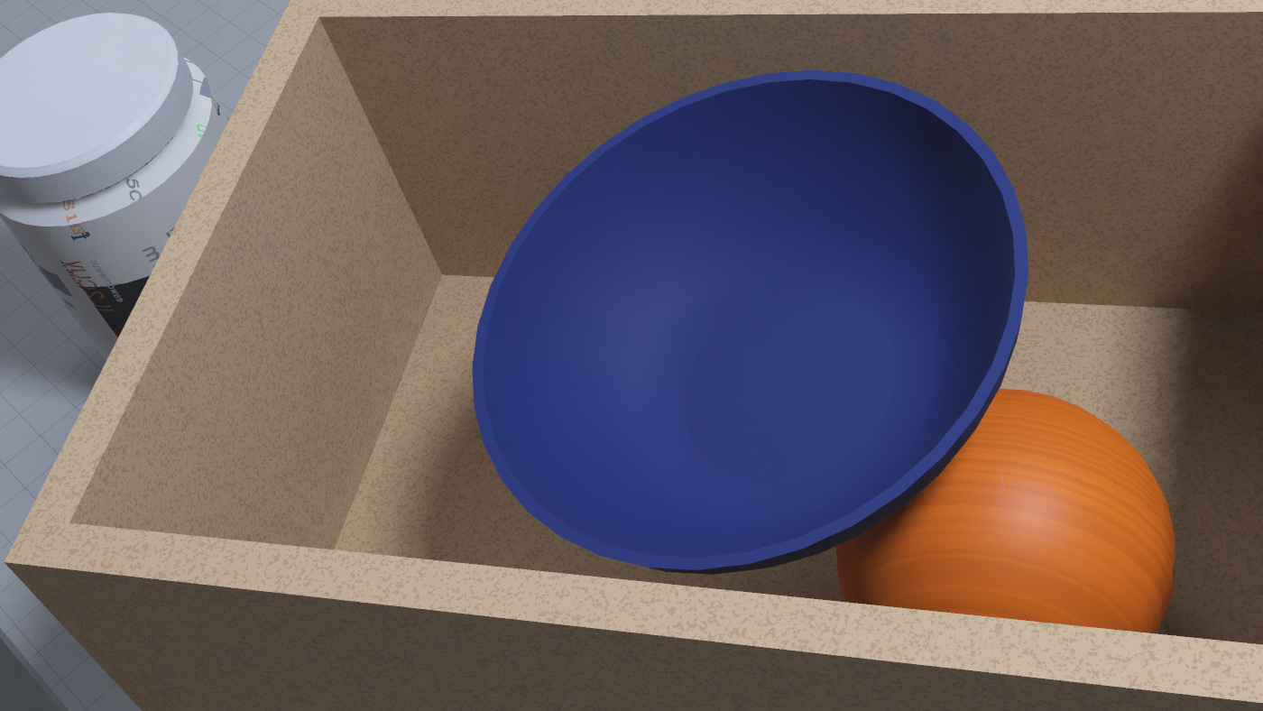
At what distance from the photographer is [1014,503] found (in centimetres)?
42.6

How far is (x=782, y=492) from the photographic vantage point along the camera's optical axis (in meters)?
0.45

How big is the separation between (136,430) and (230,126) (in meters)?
0.10

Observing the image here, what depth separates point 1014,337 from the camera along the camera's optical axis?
40.4cm

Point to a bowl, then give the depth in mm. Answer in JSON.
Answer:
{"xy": [751, 323], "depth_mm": 484}

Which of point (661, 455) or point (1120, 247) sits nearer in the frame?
point (661, 455)

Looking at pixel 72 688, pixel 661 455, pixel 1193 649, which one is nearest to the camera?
pixel 1193 649

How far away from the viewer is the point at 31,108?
0.55m

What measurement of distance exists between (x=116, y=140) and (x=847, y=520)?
0.849ft

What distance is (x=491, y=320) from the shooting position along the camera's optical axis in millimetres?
468

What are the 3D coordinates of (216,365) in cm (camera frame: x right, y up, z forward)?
(-11.2, -0.3, 49.8)

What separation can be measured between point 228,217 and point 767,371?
0.15 metres

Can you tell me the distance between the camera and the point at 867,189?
18.71 inches

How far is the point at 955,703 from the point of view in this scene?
375mm

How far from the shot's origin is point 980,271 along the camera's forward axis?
0.44 metres

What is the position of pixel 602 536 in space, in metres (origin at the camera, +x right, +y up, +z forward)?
(-0.007, -0.042, 0.432)

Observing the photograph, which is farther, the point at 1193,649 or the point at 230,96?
the point at 230,96

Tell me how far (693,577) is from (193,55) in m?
0.34
